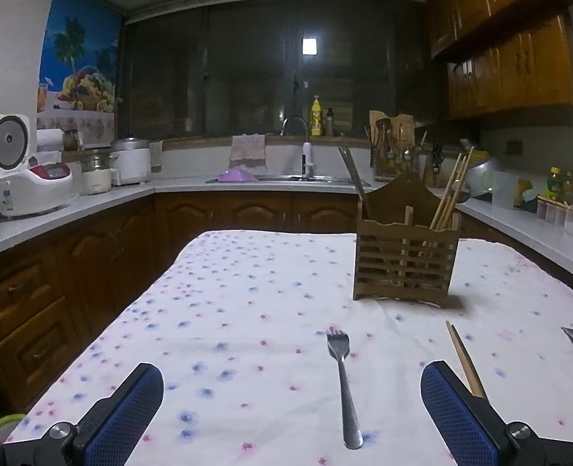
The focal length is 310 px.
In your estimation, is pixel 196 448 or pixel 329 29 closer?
pixel 196 448

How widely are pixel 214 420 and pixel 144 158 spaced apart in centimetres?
180.7

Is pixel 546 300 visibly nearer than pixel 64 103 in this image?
Yes

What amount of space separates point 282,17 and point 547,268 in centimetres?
223.4

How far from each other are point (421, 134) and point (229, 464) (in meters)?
2.175

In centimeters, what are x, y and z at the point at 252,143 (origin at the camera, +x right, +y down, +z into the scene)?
(-21.2, -57.5, 194.6)

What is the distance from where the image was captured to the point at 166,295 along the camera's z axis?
436 millimetres

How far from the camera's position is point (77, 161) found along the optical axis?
143.5cm

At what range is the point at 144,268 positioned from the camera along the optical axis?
146.3 cm

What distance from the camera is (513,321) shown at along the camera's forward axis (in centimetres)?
36.1

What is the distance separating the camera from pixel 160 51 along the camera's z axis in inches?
79.88

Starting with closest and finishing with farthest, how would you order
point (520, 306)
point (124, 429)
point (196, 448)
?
1. point (124, 429)
2. point (196, 448)
3. point (520, 306)

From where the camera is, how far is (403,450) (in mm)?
184

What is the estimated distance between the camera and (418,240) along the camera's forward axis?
40.3 cm

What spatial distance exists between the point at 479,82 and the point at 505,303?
4.954 ft

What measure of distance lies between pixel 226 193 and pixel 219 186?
0.049 meters

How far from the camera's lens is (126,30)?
1933mm

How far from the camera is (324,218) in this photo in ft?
4.819

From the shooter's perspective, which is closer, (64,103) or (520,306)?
(520,306)

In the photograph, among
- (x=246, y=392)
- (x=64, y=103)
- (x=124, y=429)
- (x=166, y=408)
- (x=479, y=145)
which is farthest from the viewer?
(x=479, y=145)

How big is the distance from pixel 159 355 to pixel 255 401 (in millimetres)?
125

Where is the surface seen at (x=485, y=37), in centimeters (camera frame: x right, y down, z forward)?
(99.9, -105.3, 114.6)

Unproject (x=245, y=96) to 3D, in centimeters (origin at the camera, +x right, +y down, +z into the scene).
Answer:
(-28.4, -96.8, 206.9)
